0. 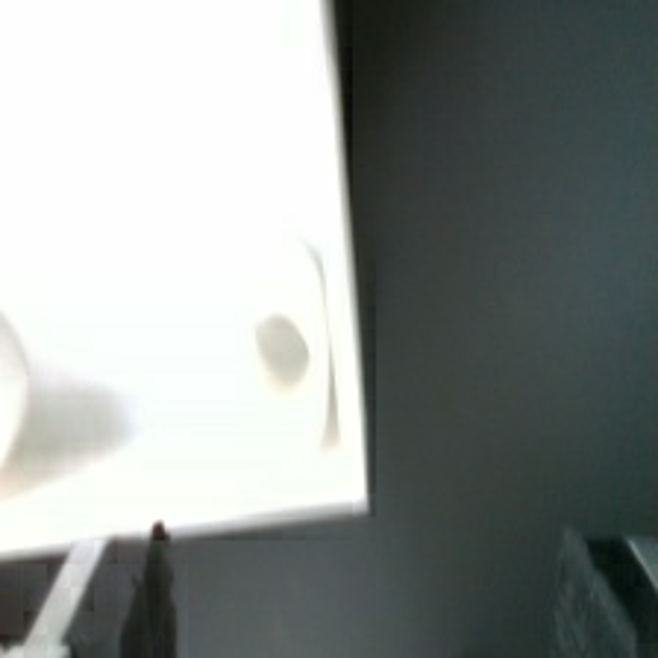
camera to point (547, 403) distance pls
about 17.1 cm
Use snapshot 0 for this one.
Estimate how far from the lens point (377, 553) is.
about 18.9 cm
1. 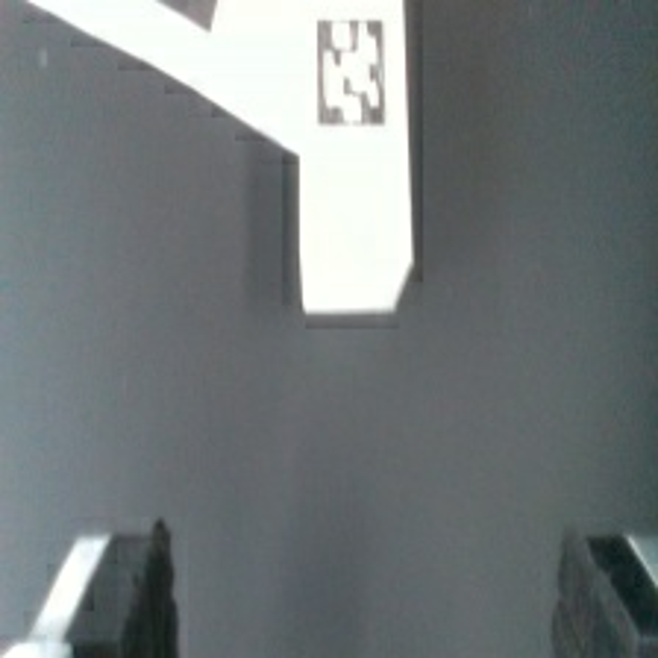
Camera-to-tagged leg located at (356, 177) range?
about 12.8 cm
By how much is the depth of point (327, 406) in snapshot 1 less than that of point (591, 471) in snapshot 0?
2.8 cm
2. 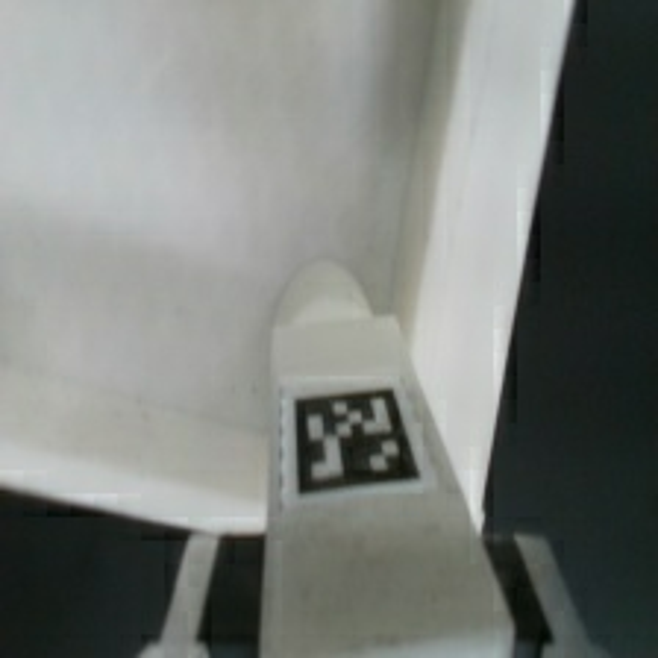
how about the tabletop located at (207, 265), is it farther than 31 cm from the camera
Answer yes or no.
no
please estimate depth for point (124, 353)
about 13.8 cm
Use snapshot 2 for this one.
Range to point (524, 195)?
about 11.8 cm
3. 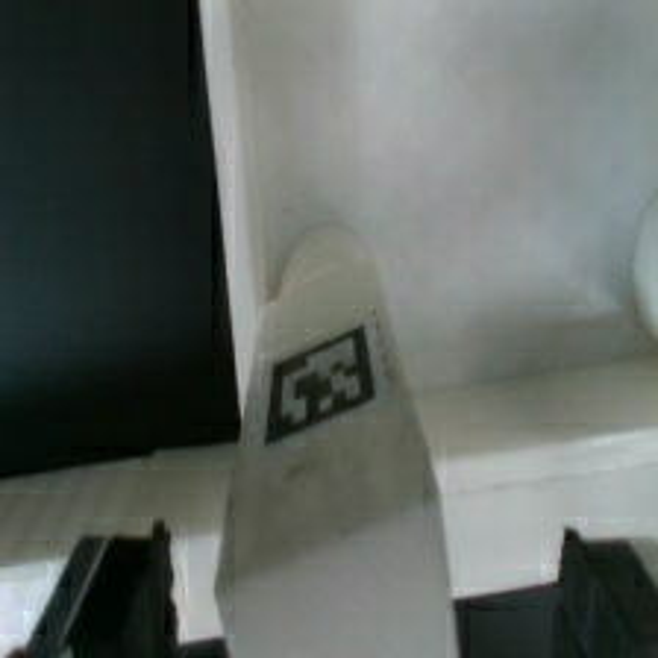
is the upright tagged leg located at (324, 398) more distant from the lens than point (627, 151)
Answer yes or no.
no
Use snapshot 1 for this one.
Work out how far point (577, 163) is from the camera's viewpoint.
about 16.4 cm
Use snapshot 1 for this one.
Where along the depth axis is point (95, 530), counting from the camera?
about 14.0 cm
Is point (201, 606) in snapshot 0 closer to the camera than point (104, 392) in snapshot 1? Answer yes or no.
no
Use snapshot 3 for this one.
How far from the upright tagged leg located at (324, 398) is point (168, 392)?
about 8.7 cm
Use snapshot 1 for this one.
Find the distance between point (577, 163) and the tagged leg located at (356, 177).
about 8.8 cm
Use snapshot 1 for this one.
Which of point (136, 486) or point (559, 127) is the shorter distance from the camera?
point (136, 486)
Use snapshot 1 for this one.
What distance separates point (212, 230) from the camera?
about 15.5 cm
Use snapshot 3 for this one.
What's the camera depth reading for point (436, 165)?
about 13.9 cm
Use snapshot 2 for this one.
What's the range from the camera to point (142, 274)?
about 13.6 cm
